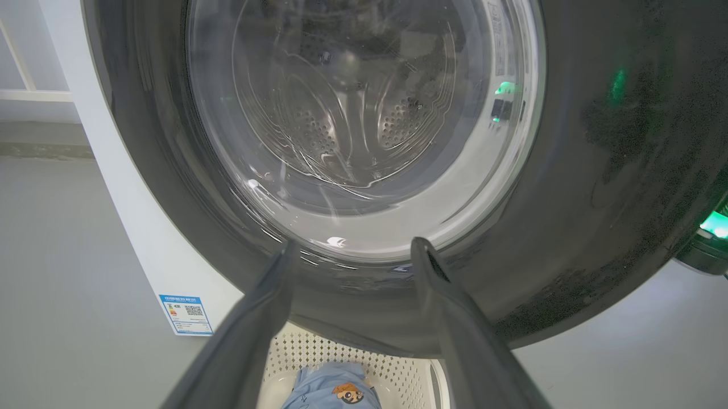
For my depth test, please say which of point x=166, y=379 and point x=548, y=358 is the farther object.
point x=548, y=358

Roughly how far is point x=166, y=379 from point x=631, y=359 in the actual scene? Use centimetres. Roughly is fine.
89 cm

At what distance from the camera does point x=592, y=385 appear? Use centimetres. Roughly is fine.
50 cm

